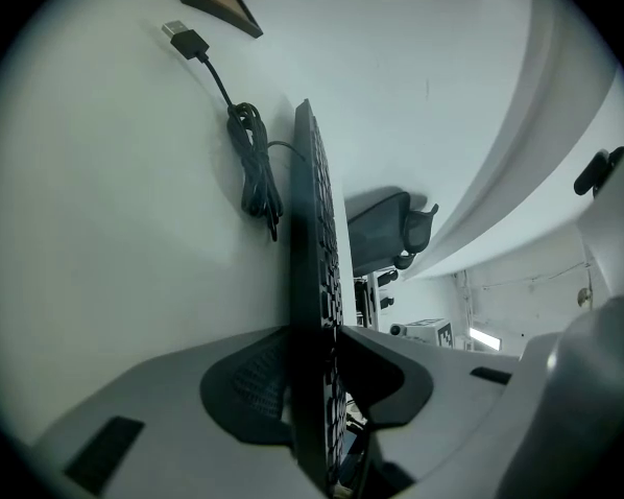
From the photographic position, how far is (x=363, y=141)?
395mm

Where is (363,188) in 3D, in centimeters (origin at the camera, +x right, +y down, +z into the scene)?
(21.0, -25.1, 60.3)

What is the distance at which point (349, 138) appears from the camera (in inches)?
15.27

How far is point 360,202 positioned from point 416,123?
1.318 ft

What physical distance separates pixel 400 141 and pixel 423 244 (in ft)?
2.286

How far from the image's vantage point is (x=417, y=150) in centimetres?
40.7

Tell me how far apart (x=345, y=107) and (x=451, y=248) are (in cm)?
152.2

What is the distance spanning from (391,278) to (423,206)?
2.783 metres

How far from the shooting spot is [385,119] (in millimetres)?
322

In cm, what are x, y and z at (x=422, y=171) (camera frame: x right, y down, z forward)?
(41.8, -30.0, 49.3)

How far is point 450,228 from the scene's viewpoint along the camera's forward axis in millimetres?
1002

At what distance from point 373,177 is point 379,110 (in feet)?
0.864

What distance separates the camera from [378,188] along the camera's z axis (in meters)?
0.600

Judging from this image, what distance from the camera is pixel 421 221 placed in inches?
27.48

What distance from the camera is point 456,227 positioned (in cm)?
97.9

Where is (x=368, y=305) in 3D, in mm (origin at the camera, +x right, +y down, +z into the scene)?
(385, 379, 996)

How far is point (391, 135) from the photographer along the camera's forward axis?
14.44 inches

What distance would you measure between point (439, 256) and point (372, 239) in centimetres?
129.0
